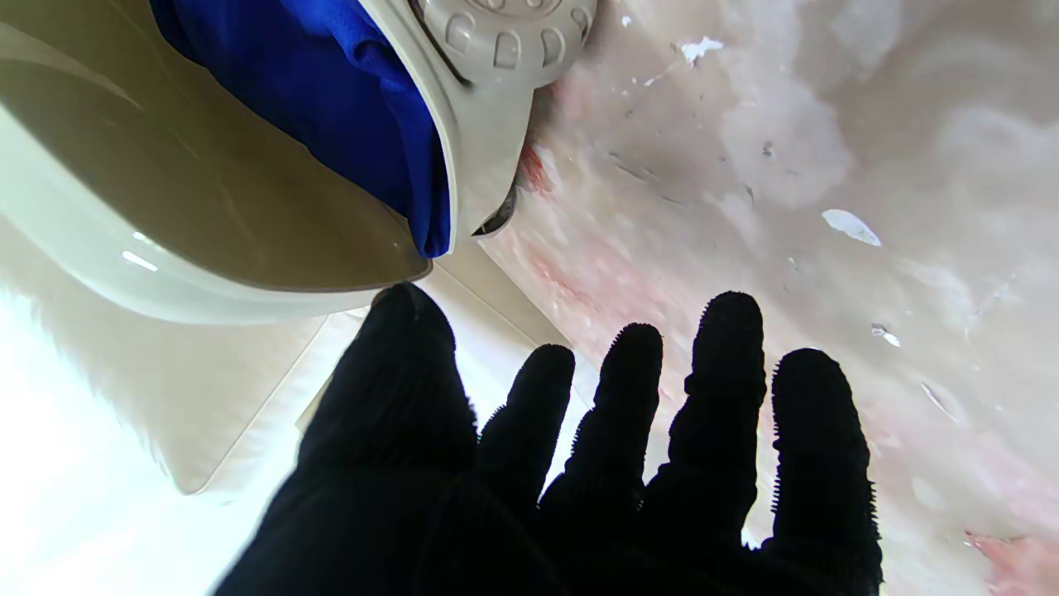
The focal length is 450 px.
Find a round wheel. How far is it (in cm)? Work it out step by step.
Pixel: (509, 40)
Endpoints: (438, 44), (583, 44)
Apparent size = 583 - 438 = 145 px
Actual size ≈ 4.5 cm
Distance = focal length · actual size / apparent size = 450 · 4.5 / 145 = 14.0 cm
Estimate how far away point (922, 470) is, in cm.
18.7
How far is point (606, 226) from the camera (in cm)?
24.7
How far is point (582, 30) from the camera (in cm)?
14.2
